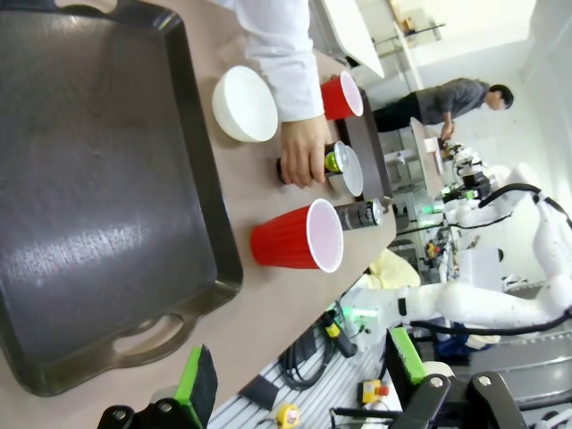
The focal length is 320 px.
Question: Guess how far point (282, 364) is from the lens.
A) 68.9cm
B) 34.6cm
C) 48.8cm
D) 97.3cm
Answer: A

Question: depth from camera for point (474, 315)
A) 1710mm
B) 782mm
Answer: B

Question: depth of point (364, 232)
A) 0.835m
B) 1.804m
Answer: A

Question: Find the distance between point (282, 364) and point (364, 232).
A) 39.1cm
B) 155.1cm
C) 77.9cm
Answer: A

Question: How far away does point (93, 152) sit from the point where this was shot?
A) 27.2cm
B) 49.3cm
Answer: A

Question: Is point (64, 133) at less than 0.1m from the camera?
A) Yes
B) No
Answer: B

